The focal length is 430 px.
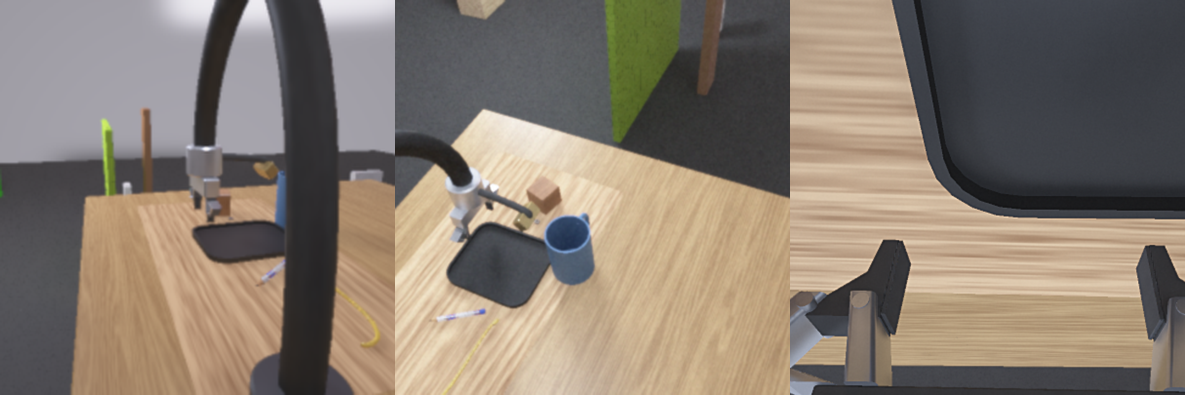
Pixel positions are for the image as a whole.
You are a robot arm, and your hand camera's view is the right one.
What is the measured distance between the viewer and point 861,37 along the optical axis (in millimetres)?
130

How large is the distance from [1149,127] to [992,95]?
0.182 feet

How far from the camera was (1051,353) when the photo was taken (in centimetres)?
31.2

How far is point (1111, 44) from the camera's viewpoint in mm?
121

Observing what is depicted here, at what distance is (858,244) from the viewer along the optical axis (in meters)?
0.214

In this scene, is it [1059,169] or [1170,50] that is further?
[1059,169]

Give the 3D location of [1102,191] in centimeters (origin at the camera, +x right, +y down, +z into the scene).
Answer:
(4.7, -0.2, 17.0)

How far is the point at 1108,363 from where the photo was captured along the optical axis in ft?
1.058

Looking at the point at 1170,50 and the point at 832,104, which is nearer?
the point at 1170,50

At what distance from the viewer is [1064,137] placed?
0.490ft

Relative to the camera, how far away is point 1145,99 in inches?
5.30

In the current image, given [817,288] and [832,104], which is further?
[817,288]

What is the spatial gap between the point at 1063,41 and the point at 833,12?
66 mm

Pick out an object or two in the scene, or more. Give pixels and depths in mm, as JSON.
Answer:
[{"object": "tray", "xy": [1125, 85], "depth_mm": 131}]

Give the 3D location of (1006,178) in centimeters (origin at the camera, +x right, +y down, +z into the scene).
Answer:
(0.8, -0.8, 16.7)

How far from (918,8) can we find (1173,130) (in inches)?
3.62

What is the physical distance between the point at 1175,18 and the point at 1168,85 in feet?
0.073

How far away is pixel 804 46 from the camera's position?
5.27 inches
